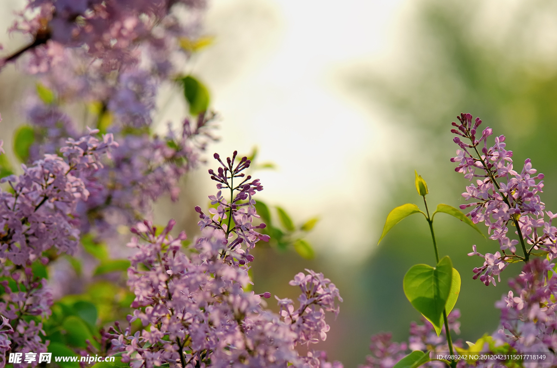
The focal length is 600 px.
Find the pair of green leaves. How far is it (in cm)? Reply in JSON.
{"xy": [415, 209], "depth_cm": 46.3}
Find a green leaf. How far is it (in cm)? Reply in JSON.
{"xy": [429, 288], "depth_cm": 43.5}
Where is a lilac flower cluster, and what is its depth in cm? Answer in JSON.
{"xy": [217, 294], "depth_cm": 41.4}
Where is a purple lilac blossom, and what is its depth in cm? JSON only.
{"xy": [502, 199], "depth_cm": 46.0}
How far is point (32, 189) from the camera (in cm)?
53.2
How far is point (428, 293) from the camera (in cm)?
43.4
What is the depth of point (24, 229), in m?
0.535
